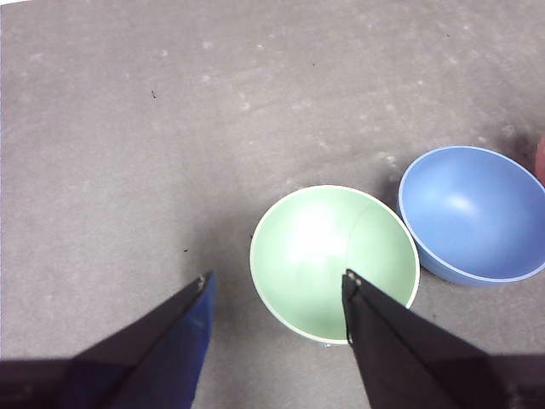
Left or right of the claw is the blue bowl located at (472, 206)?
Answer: Right.
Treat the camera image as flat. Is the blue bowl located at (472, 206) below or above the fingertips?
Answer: Above.
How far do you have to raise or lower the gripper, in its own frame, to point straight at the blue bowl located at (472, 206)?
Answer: Down 8 cm.
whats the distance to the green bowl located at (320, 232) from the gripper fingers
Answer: 29 cm.
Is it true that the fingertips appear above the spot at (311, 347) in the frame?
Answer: Yes.
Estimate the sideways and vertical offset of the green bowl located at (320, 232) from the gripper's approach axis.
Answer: Right 4 cm, down 10 cm.
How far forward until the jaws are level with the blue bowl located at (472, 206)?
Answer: 29 cm.
